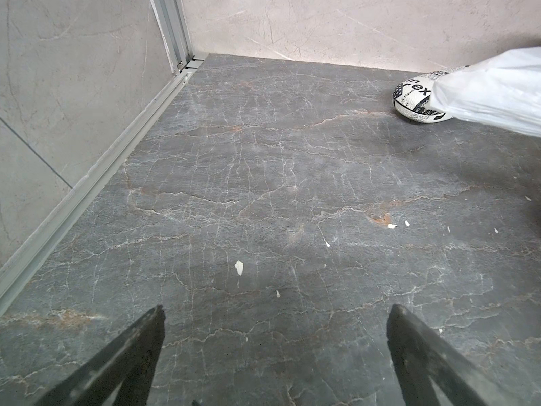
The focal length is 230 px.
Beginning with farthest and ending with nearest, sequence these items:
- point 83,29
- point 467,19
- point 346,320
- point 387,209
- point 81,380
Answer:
point 467,19
point 83,29
point 387,209
point 346,320
point 81,380

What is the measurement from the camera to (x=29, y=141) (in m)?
0.223

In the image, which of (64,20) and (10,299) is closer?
(10,299)

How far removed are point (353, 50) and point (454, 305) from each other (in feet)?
1.188

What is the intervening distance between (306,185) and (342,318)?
4.26 inches

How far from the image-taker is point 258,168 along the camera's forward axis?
22.8 centimetres

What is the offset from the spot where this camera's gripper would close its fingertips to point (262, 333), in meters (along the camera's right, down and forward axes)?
(-0.007, 0.031, 0.052)

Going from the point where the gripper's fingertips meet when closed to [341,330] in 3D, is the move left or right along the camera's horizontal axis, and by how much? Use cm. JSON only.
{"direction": "right", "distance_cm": 4.3}

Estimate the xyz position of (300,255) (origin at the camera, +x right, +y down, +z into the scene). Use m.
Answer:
(0.023, 0.037, 0.177)

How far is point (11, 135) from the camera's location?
0.687ft

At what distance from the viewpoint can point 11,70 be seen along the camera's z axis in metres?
0.201

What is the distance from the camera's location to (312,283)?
0.542 ft

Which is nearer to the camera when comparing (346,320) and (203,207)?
(346,320)

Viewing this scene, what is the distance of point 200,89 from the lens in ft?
1.033

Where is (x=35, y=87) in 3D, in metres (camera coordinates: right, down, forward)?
(-0.227, -0.105, 0.221)

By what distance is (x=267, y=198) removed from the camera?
0.682 ft

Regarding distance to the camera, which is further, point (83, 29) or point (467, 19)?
point (467, 19)

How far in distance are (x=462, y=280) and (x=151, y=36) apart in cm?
47.8

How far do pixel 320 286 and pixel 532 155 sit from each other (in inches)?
10.72

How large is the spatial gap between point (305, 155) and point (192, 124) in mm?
140

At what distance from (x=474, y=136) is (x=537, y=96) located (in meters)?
0.114

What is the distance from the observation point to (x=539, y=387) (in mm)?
130

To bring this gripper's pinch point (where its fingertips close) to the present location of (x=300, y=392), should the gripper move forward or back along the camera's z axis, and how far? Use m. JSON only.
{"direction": "forward", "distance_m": 0.035}

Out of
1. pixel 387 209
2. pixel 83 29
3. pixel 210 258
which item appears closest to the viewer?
pixel 210 258

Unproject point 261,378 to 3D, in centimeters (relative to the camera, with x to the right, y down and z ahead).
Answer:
(-0.5, 9.6, 13.6)

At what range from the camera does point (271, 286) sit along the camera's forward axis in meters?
0.165

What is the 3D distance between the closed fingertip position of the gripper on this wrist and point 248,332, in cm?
6.3
